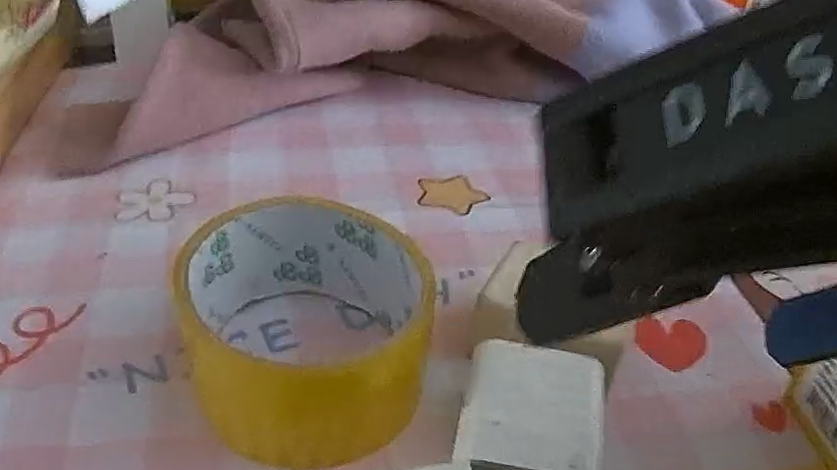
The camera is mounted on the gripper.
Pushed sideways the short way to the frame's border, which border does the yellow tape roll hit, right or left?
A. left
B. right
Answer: A
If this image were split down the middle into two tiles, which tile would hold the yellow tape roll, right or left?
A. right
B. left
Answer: B
